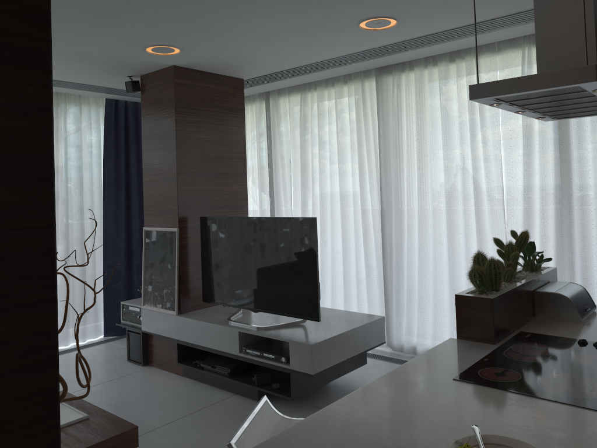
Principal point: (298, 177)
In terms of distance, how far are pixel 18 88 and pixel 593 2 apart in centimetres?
256

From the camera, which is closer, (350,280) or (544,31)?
(544,31)

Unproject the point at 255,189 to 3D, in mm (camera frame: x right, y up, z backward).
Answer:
(-488, -127, -5787)

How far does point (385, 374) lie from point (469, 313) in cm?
61

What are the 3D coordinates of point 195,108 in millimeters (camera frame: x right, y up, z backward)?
(-882, 593, -4413)

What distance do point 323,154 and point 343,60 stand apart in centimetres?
111

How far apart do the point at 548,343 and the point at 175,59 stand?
3225mm

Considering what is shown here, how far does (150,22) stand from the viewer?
3.21 metres

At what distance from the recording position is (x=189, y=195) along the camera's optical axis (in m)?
4.32

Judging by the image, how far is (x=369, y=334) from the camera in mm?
3730

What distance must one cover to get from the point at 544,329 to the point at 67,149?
4.60 meters

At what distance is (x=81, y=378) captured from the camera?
422 centimetres

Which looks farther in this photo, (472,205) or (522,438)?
(472,205)

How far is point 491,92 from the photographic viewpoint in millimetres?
1983

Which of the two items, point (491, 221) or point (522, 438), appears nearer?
point (522, 438)

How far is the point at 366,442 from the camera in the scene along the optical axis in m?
1.43

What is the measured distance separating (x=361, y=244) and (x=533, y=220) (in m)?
1.59

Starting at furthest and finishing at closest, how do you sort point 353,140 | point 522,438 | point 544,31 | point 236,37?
point 353,140
point 236,37
point 544,31
point 522,438

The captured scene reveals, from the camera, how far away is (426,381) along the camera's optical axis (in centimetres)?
186

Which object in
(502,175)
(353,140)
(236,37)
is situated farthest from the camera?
(353,140)

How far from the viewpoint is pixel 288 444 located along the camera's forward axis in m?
1.43

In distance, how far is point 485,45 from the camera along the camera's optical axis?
13.3 ft

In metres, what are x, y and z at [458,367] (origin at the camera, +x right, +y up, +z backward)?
(0.62, -0.73, -2.00)
